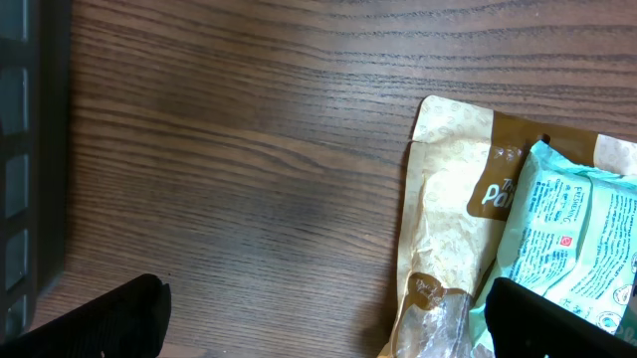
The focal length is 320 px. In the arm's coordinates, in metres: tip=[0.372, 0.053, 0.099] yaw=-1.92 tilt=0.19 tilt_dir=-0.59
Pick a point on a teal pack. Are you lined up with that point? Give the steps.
Teal pack: pixel (577, 239)
Where the gripper would land: (310, 188)
Offset right in the image ≈ 0.145 m
Offset up in the image ≈ -0.018 m
Image right, in the arm's axes = (cos(yaw), sin(yaw)) = (cos(-1.92), sin(-1.92)) = (-0.342, -0.940)
Image up, in the arm's axes = (-sin(yaw), cos(yaw)) = (0.940, -0.342)
Move = offset right × image right + offset up × image up = 0.145 × (-0.342, -0.940) + (-0.018) × (0.940, -0.342) = (-0.067, -0.130) m
Goal = tip + move = (0.372, 0.053) + (-0.067, -0.130) = (0.305, -0.077) m
Length of the move = √((-0.067)² + (-0.130)²) = 0.146 m
Lined up (within 0.02 m)? 0.146 ≥ 0.02, so no
